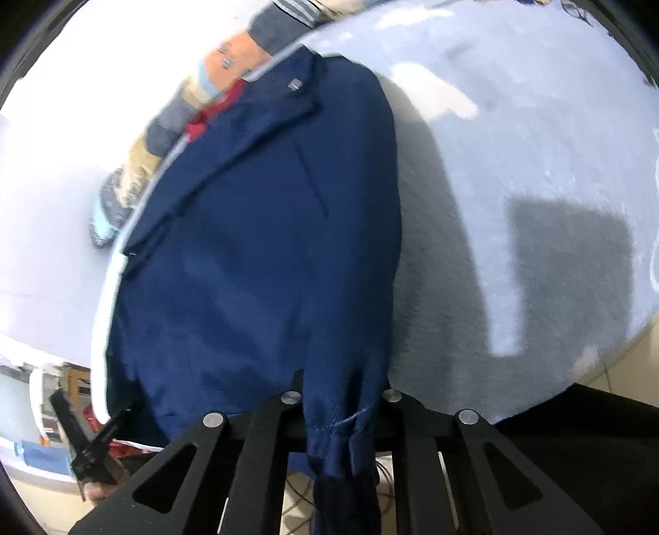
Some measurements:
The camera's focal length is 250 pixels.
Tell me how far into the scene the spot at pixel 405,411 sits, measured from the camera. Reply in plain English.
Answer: I'd say 7.3cm.
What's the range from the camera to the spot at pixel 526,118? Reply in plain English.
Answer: Maybe 9.2cm.
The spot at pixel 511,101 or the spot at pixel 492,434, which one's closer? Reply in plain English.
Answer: the spot at pixel 492,434
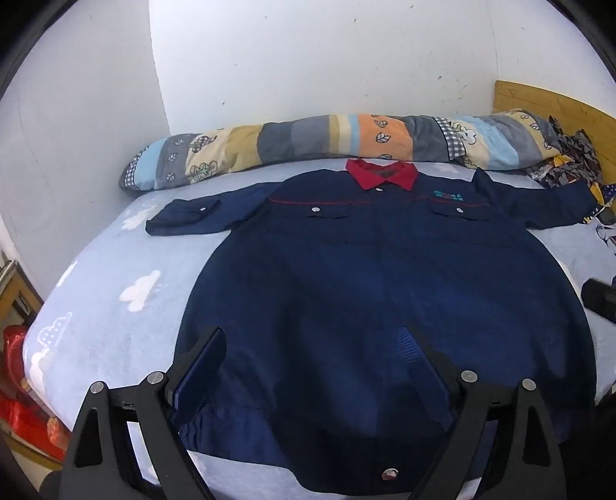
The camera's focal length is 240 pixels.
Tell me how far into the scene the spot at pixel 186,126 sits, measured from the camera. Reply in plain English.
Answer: I'd say 117.7cm.
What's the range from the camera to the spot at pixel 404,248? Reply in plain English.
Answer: Maybe 28.4cm.
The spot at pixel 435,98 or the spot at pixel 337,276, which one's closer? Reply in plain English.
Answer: the spot at pixel 337,276
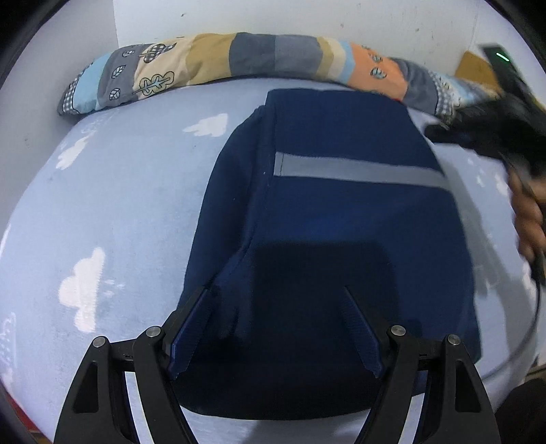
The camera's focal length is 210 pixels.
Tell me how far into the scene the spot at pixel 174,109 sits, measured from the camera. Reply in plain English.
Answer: I'd say 33.2cm.
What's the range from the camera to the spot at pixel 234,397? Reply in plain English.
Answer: Maybe 8.9cm.
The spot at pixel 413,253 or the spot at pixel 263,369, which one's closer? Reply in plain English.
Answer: the spot at pixel 263,369
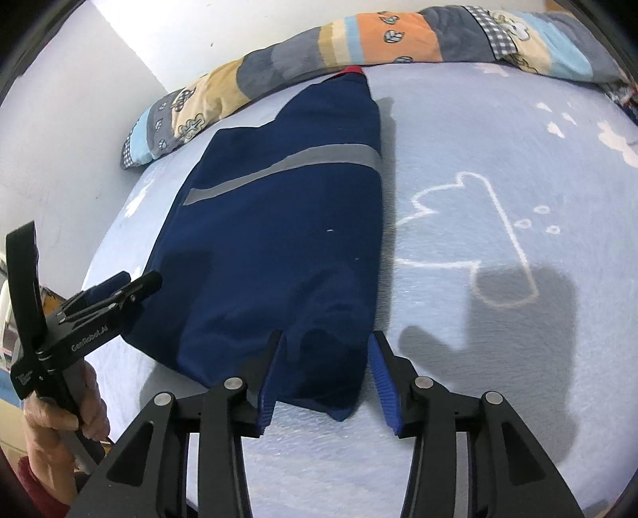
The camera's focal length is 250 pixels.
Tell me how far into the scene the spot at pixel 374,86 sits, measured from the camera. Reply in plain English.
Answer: I'd say 32.7cm.
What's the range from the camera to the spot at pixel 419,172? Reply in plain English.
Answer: Maybe 20.7cm.
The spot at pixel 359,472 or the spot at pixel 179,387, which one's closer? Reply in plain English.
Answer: the spot at pixel 359,472
